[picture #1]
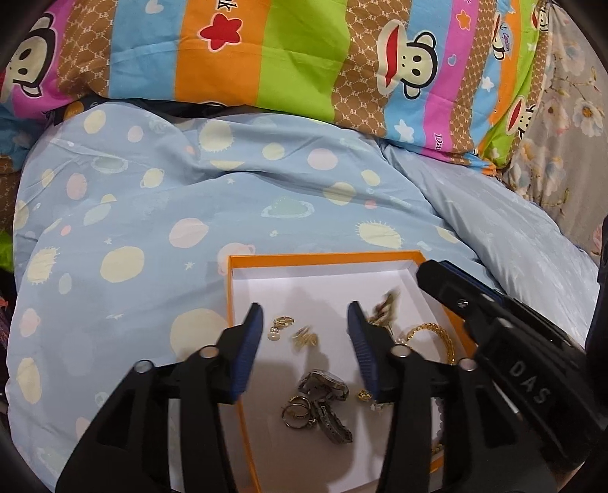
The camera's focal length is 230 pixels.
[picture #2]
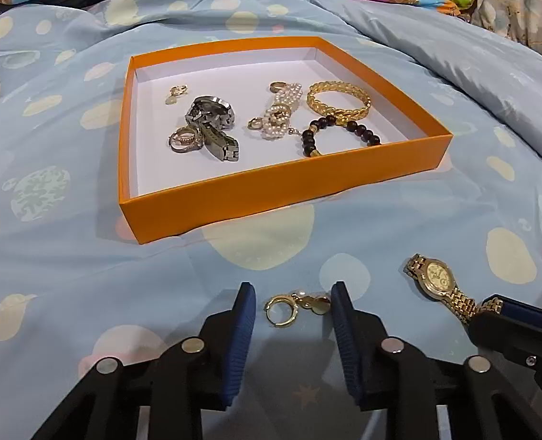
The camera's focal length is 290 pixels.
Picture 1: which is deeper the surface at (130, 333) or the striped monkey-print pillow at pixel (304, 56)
The striped monkey-print pillow at pixel (304, 56).

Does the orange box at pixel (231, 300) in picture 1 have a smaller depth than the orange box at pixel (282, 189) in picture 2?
Nope.

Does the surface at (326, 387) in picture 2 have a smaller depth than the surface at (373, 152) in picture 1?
Yep.

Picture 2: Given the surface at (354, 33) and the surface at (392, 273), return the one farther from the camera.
The surface at (354, 33).

